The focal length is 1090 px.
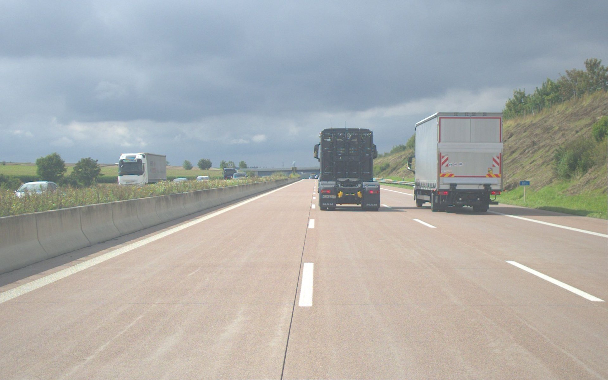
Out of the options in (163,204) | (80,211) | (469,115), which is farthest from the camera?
(469,115)

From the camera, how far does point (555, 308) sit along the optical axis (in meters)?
12.3

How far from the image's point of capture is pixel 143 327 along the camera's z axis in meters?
10.7

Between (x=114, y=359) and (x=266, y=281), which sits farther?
(x=266, y=281)

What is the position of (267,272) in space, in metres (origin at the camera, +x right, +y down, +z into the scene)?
(-0.54, 1.32, 16.71)

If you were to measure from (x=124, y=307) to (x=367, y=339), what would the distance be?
11.0ft

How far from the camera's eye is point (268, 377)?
8132mm

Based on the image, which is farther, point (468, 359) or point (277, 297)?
point (277, 297)

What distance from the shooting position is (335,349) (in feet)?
31.0

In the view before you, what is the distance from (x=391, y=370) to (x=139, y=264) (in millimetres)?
9850

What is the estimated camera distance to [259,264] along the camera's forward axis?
59.3ft

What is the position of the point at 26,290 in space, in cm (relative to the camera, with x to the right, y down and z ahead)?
(-351, 132, 1385)

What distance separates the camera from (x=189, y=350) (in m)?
9.44

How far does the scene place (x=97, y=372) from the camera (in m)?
8.28

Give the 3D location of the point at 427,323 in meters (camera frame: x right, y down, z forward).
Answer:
(1.26, 1.37, 10.87)

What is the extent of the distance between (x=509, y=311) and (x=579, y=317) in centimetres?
82

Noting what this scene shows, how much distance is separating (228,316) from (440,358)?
320cm

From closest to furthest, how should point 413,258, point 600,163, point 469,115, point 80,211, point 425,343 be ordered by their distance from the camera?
1. point 425,343
2. point 413,258
3. point 80,211
4. point 469,115
5. point 600,163

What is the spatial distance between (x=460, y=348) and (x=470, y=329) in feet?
3.89

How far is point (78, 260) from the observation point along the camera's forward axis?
18.6 meters

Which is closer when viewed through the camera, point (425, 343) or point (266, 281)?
point (425, 343)

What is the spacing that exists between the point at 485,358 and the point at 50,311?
5096 mm

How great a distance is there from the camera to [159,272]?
16336mm
